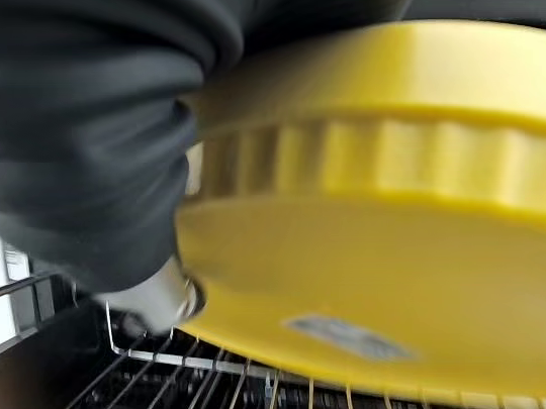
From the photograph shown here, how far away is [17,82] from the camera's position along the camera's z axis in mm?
42

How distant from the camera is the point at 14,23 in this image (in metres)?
0.039

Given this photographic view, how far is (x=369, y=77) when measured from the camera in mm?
69

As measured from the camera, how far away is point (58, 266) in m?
0.063

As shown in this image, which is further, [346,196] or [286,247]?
[286,247]

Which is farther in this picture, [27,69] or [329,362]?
[329,362]

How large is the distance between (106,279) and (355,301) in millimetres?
89

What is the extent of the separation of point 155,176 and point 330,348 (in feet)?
0.470

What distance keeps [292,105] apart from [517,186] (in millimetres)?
46

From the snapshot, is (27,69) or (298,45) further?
(298,45)

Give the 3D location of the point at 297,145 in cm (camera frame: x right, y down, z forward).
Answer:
(0.5, -1.3, 7.1)

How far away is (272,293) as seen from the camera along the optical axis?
13.2cm

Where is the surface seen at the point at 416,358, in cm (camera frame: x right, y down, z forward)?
(6.9, 7.5, 15.5)

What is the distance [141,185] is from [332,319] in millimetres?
110

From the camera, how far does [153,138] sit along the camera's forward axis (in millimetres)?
59

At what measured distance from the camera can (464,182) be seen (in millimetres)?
64

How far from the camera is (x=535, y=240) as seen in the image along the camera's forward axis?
77 millimetres
